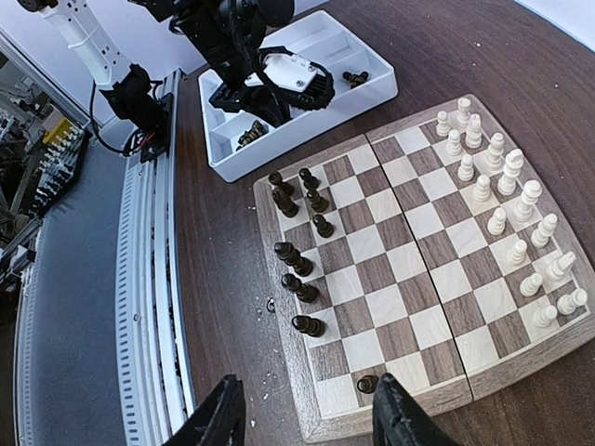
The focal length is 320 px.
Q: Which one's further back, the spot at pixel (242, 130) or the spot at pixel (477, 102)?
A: Between the spot at pixel (477, 102) and the spot at pixel (242, 130), the one that lies farther from the camera is the spot at pixel (242, 130).
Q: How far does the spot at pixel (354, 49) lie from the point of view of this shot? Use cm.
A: The image puts the spot at pixel (354, 49) at a depth of 45.3 cm.
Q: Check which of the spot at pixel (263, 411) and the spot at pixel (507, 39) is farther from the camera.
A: Of the spot at pixel (263, 411) and the spot at pixel (507, 39), the one farther from the camera is the spot at pixel (507, 39).
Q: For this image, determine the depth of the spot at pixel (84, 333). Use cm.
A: Along the camera's viewing axis, the spot at pixel (84, 333) is 40.5 cm out.
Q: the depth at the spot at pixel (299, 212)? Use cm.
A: In camera coordinates, the spot at pixel (299, 212) has a depth of 32.8 cm.
